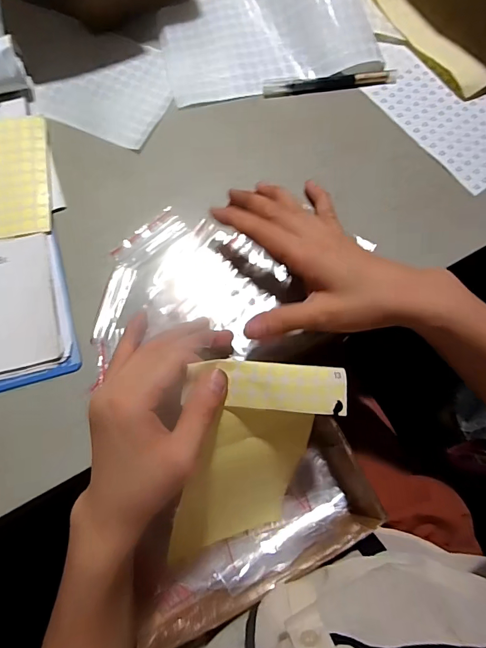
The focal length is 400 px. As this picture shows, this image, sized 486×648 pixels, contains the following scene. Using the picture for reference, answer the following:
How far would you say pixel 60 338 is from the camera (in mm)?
323

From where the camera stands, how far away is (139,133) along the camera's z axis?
1.293 ft

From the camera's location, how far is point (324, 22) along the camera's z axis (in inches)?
16.22

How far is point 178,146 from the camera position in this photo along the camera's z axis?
15.83 inches

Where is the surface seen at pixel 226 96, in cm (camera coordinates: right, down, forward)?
(-1.6, -22.9, 41.1)

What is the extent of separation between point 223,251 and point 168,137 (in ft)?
0.45

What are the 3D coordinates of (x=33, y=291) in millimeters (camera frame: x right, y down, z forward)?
(-173, -26, 332)

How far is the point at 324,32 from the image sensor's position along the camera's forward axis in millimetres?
412

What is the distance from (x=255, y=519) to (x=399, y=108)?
439 millimetres

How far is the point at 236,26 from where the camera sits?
0.42 metres

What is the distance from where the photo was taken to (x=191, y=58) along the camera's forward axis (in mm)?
418

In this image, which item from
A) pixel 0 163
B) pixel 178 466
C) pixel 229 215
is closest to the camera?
pixel 178 466

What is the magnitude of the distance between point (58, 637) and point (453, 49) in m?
0.63

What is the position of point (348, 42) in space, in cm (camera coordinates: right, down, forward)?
(10.5, -28.0, 40.9)

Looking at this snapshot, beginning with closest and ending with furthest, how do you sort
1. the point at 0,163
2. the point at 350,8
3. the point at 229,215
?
the point at 229,215 → the point at 0,163 → the point at 350,8

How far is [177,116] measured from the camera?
40.3 cm

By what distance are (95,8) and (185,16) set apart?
0.09 metres

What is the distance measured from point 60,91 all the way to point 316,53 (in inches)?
10.20

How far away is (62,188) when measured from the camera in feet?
1.23

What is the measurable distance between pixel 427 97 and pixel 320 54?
0.12 meters

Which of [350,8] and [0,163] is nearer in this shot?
[0,163]

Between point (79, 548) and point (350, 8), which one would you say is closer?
point (79, 548)
